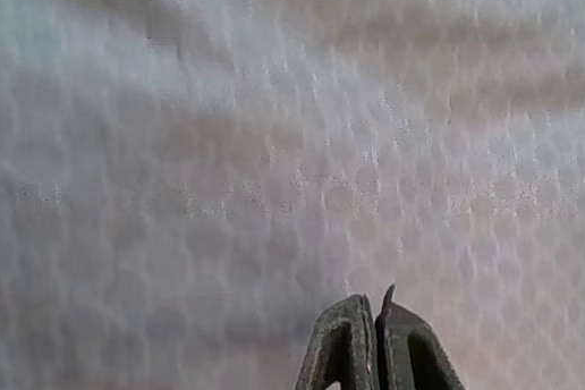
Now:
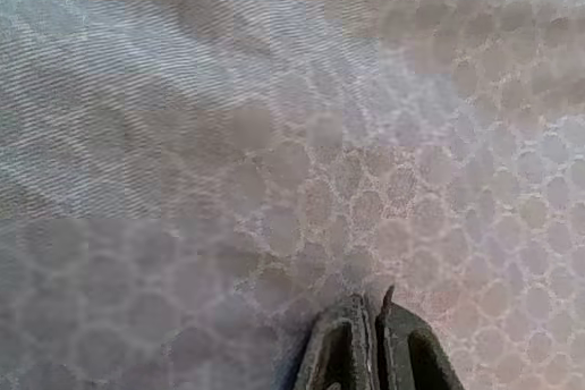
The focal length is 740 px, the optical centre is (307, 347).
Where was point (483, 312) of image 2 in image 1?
[438, 298]
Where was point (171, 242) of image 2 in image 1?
[144, 226]
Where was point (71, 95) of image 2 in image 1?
[54, 99]
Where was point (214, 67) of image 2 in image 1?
[181, 74]
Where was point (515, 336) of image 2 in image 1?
[467, 320]
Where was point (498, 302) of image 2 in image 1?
[444, 286]
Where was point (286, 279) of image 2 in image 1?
[255, 262]
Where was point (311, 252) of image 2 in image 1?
[268, 238]
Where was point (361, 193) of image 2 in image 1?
[314, 186]
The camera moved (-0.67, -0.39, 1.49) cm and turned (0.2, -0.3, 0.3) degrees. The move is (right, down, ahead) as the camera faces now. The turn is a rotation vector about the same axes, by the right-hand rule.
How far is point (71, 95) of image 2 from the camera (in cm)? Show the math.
Same point in image 1: (54, 99)
Lens distortion: small
With the camera's turn undone = (54, 99) rotated by (-0.2, 0.3, -0.3) degrees = (57, 104)
Disparity in x = 57 - 71 = -14 px
Pixels from centre = 57 - 307 = -250 px
Depth = (focal length * move right - pixels from centre * move ahead) / disparity = (740 * (-0.67) - (-250) * 1.49) / (-14) = (-495.8 - (-372.5)) / (-14) = -123.3 / (-14) = 8.8 cm
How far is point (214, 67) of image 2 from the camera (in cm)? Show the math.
Same point in image 1: (181, 74)
Lens distortion: small
With the camera's turn undone = (181, 74) rotated by (-0.2, 0.3, -0.3) degrees = (184, 78)
Disparity in x = 184 - 214 = -30 px
Pixels from centre = 184 - 307 = -123 px
Depth = (focal length * move right - pixels from centre * move ahead) / disparity = (740 * (-0.67) - (-123) * 1.49) / (-30) = (-495.8 - (-183.27)) / (-30) = -312.53 / (-30) = 10.4 cm
